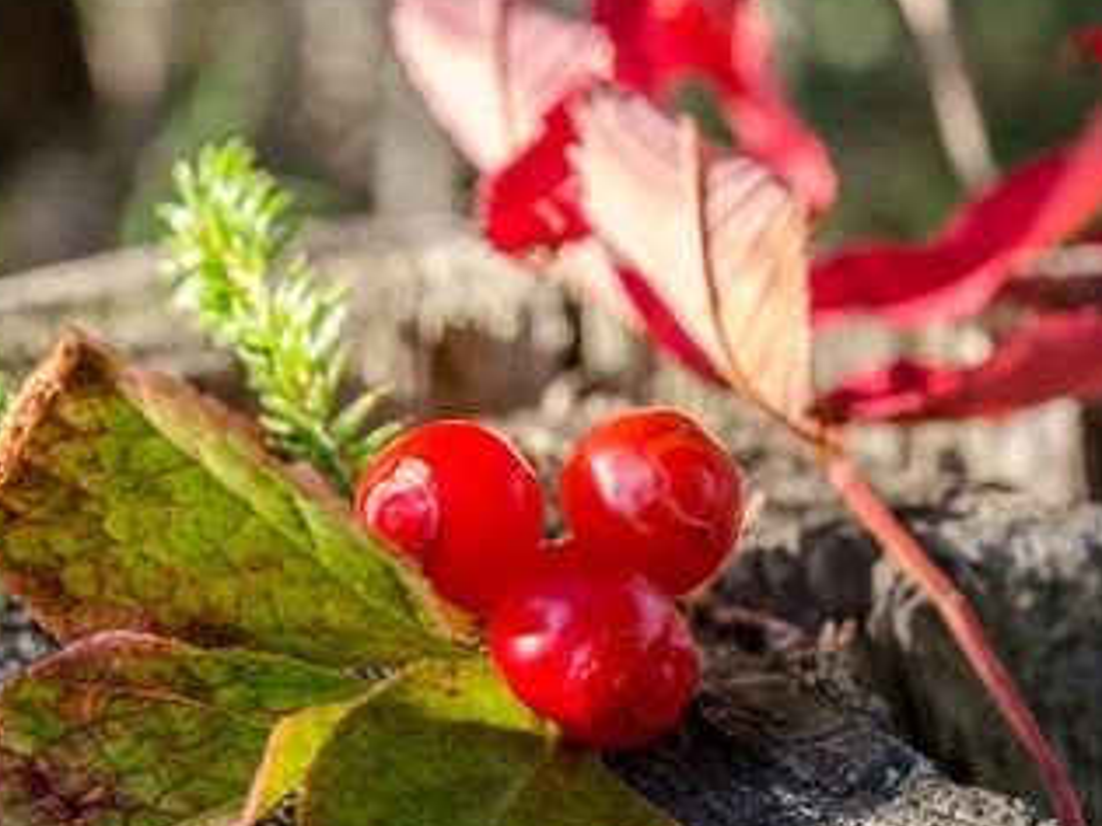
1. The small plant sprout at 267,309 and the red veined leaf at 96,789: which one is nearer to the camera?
red veined leaf
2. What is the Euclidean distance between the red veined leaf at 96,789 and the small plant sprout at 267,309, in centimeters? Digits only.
3
